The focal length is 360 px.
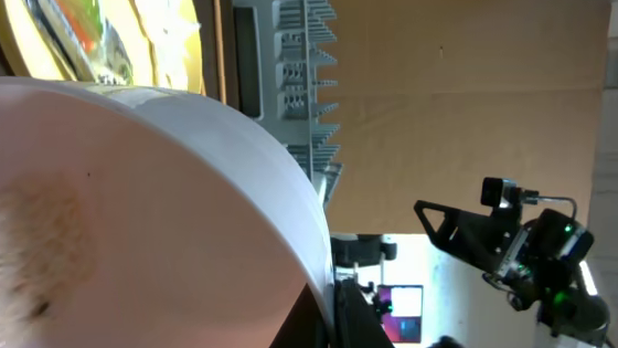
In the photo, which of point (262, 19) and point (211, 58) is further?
point (262, 19)

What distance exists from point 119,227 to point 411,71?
37.04 inches

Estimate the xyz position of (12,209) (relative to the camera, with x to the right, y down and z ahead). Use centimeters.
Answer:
(-9.2, 1.1, 11.5)

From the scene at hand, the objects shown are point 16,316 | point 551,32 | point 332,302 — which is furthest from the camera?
point 551,32

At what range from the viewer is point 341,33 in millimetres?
967

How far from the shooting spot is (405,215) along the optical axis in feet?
3.459

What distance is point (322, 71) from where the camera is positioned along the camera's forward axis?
100.0 centimetres

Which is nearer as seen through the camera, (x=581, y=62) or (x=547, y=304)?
(x=547, y=304)

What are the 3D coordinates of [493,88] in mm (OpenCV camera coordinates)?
(493, -227, 926)

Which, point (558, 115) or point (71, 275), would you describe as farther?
point (558, 115)

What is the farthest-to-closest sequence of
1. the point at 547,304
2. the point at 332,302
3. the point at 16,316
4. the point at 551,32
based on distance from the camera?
the point at 551,32
the point at 547,304
the point at 16,316
the point at 332,302

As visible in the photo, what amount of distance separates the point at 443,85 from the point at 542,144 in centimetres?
31.3

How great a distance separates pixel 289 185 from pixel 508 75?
1011 millimetres

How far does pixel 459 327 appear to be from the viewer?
3.099 metres

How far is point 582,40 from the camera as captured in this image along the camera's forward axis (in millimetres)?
860

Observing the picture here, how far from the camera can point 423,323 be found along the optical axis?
316.2 cm

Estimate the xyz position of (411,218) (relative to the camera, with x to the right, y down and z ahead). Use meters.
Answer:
(0.303, 0.131, 1.053)

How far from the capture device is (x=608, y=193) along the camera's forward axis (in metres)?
2.872

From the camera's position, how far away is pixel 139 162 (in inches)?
4.69

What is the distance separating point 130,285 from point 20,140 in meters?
0.063

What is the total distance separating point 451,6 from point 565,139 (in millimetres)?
468

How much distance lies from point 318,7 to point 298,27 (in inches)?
10.31

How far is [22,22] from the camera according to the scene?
188mm
